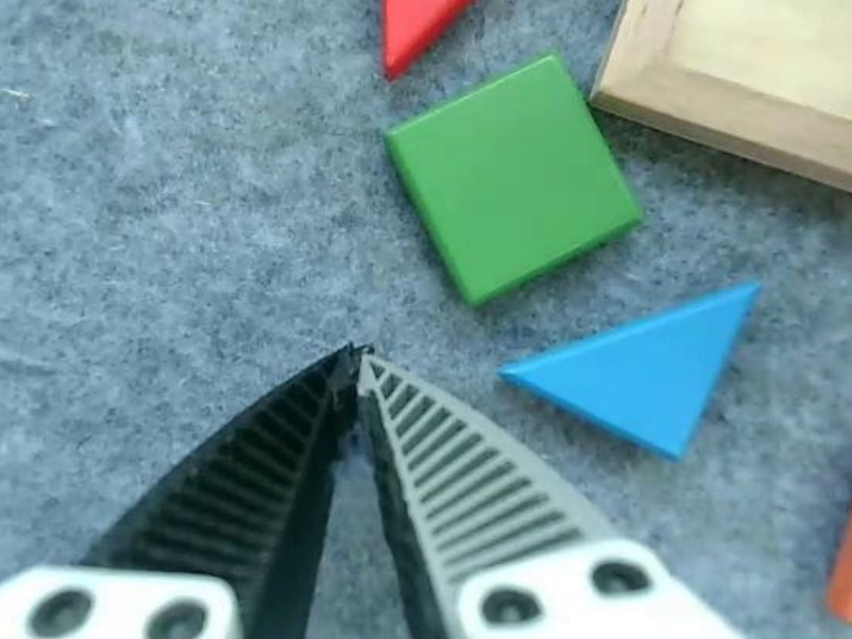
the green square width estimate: 0.035 meters
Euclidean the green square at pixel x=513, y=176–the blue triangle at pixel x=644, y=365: 0.040 meters
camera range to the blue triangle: 0.123 meters
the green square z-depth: 0.125 meters
